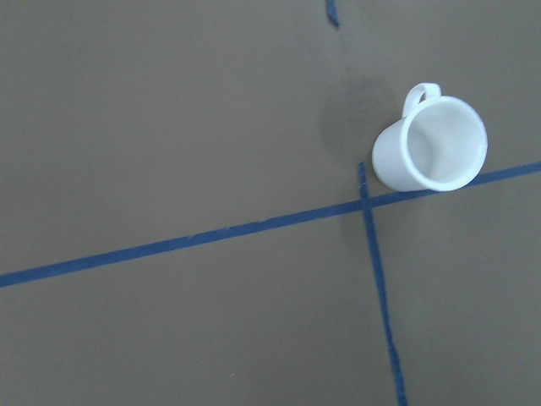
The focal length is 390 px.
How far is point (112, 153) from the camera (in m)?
0.34
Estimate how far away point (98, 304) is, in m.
0.33
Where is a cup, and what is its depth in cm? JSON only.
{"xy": [433, 150], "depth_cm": 37.0}
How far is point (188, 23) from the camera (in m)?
0.36
